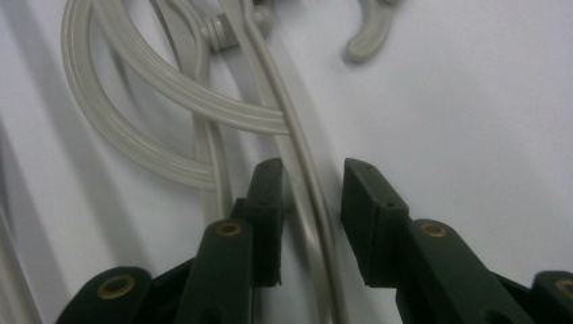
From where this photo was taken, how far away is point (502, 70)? 5.1 in
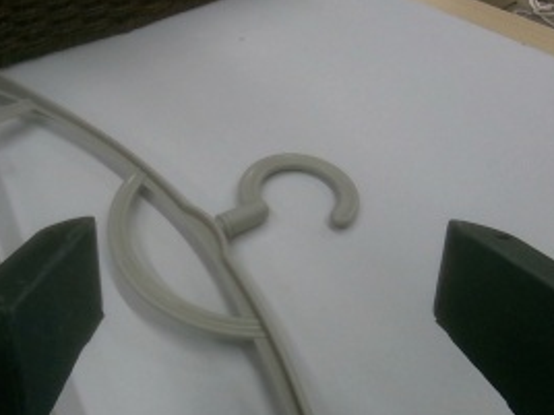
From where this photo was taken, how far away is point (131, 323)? 7.6 in
